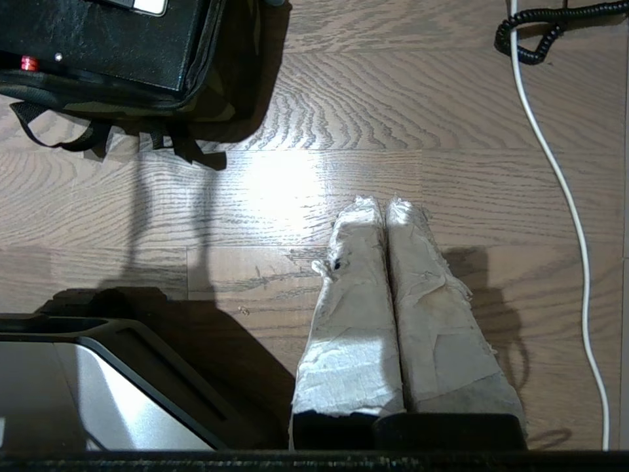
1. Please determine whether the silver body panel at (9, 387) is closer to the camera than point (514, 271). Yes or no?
yes
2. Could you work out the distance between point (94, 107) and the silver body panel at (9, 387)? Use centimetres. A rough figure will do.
29 cm
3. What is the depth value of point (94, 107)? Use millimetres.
472 mm
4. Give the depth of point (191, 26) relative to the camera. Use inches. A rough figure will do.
17 in
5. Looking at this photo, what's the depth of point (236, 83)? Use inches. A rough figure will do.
20 in
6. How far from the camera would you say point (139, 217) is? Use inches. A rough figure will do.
24 in
